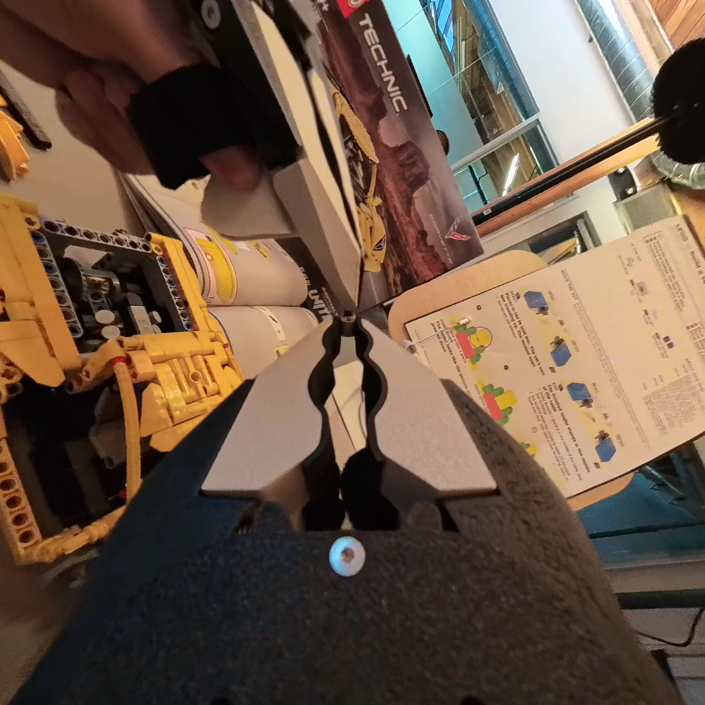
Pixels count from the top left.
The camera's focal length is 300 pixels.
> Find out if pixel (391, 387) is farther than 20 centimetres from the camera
No.
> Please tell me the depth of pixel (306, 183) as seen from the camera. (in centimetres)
Roughly 10.4 centimetres.
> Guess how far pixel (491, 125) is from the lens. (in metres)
Roughly 3.716 metres.
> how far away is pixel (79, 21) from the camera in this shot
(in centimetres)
Roughly 9.0 centimetres.
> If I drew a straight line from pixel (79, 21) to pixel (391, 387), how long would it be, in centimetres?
Roughly 14.7 centimetres.
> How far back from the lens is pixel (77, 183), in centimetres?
Roughly 21.5 centimetres.
